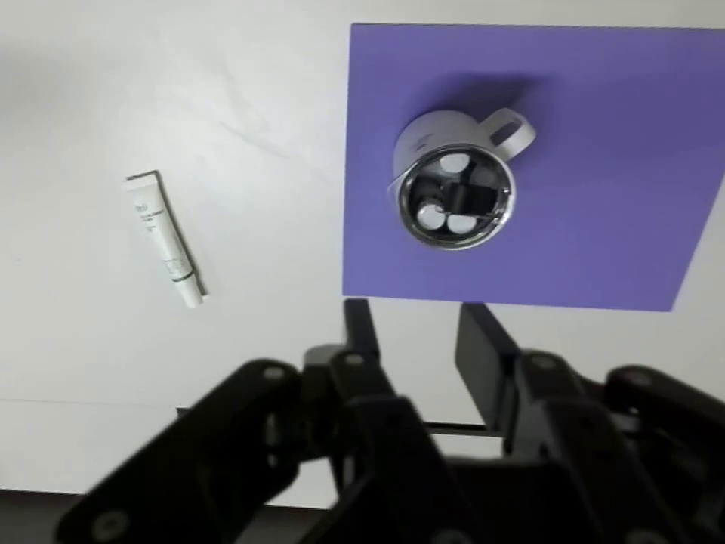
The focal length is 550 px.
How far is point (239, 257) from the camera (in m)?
0.564
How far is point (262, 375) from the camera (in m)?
0.117
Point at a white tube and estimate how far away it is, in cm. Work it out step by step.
Position in the image: (163, 241)
Edge pixels: (140, 174), (197, 306)
Size in the image = sqrt((197 - 140)^2 + (306 - 174)^2) = 144 px
True size ≈ 14.4 cm
Distance = focal length * true size / size in the image = 550 * 14.4 / 144 = 55.0 cm
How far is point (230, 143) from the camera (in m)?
0.503
